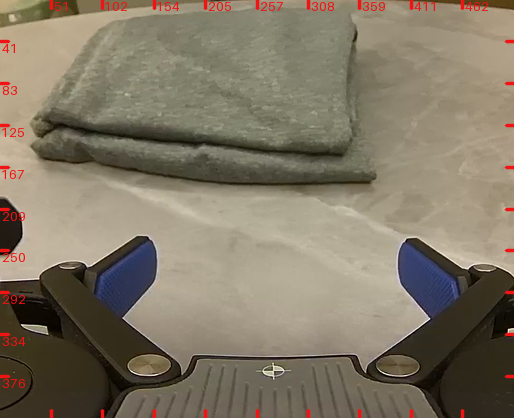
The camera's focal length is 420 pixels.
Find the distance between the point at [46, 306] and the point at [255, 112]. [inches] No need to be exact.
9 inches
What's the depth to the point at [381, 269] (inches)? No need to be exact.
9 inches
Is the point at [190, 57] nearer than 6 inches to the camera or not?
nope
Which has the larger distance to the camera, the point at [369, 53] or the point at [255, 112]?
the point at [369, 53]
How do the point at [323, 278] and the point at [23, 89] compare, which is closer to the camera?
the point at [323, 278]
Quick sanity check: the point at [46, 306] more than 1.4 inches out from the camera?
yep
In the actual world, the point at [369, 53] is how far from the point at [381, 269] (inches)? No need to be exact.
11 inches
